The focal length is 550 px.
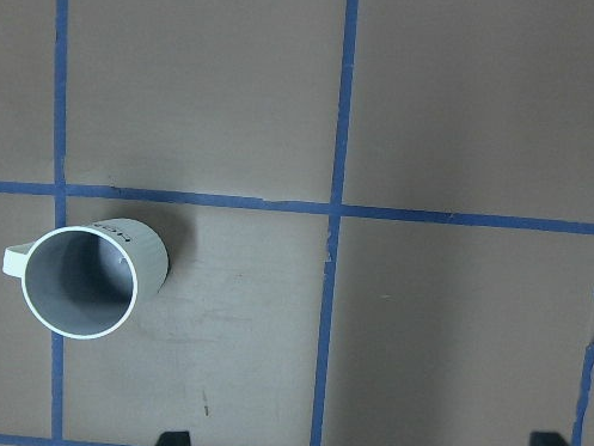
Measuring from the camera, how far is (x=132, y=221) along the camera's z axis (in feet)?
1.562

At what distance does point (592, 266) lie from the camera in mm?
476

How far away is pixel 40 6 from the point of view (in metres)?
0.472

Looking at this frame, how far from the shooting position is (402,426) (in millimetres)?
500

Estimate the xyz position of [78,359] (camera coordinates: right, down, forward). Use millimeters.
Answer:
(-200, 125, 507)

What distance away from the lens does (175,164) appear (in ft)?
1.584

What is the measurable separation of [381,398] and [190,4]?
381 millimetres

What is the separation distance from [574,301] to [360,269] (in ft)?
0.630

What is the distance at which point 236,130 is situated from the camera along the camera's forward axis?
477mm

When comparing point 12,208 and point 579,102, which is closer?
point 579,102

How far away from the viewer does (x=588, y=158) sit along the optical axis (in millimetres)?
465

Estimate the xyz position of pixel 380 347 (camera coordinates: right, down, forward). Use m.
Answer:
(0.075, 0.112, 0.493)

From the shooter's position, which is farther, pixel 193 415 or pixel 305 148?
pixel 193 415

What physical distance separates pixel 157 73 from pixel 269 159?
118mm

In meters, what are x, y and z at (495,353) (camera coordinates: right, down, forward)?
(0.179, 0.117, 0.489)

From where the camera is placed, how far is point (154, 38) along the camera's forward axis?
47.1 centimetres

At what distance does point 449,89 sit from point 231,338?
0.289 metres

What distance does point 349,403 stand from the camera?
50.0 cm

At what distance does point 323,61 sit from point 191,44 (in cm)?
11.1

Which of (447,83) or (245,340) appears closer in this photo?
(447,83)

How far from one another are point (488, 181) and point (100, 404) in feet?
1.323
